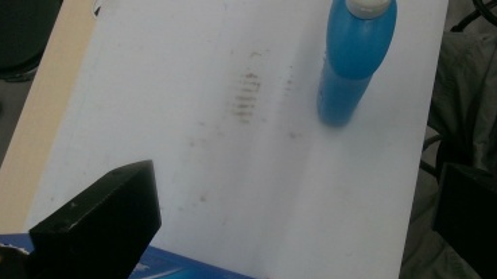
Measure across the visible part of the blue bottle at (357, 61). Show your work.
True size ≈ 4.4 cm
Endpoints: (325, 57), (379, 65)
Size in the image = sqrt((379 - 325)^2 + (65 - 57)^2) = 55 px
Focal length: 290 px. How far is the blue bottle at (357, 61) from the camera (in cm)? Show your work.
Depth = focal length * true size / size in the image = 290 * 4.4 / 55 = 23.2 cm
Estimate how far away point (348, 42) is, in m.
0.23
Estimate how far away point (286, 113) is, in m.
0.39
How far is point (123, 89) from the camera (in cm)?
42.9
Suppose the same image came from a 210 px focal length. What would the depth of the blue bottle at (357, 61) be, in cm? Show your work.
Depth = focal length * true size / size in the image = 210 * 4.4 / 55 = 16.8 cm
